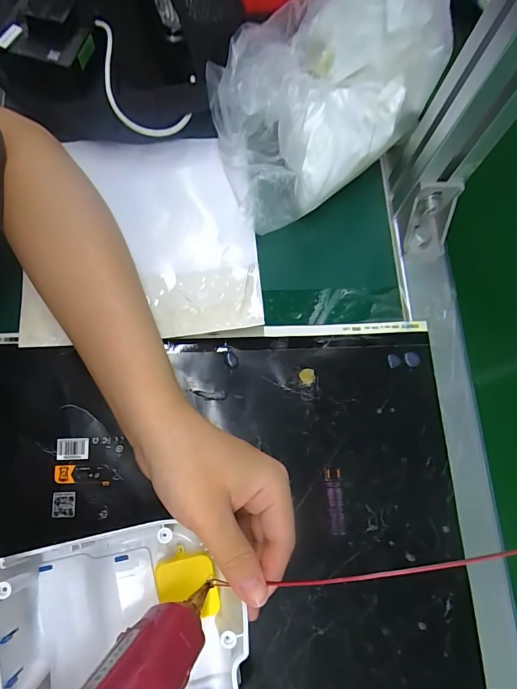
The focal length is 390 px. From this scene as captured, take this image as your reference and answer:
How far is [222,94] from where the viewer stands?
1.191 feet

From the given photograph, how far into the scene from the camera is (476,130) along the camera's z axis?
1.031ft

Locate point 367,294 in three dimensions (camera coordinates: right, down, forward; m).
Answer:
(0.086, -0.035, 0.354)

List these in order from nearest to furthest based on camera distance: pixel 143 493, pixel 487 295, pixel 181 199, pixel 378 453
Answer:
pixel 143 493 → pixel 378 453 → pixel 181 199 → pixel 487 295

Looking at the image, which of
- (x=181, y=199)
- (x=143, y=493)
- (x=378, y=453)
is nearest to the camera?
(x=143, y=493)

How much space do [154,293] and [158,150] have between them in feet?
0.456

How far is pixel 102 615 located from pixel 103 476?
9.3 cm

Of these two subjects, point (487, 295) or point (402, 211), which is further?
point (487, 295)

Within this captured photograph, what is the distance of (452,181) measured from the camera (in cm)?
34.6

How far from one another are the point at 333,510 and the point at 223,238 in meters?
0.237

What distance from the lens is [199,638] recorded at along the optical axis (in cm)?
17.1

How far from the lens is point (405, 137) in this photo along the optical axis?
0.375 m

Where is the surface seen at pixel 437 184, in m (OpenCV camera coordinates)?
(0.131, -0.114, 0.347)

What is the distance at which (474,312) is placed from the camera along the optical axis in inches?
31.65

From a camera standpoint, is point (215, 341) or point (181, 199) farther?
point (181, 199)

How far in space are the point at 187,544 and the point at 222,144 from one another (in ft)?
1.099

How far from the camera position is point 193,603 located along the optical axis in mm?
190

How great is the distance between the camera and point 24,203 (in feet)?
0.857

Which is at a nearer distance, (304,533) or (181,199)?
(304,533)

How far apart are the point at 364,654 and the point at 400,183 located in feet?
1.197

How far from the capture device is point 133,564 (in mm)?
224

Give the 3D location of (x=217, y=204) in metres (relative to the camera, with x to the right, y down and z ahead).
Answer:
(-0.040, -0.113, 0.360)

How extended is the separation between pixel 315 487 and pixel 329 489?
0.036 ft
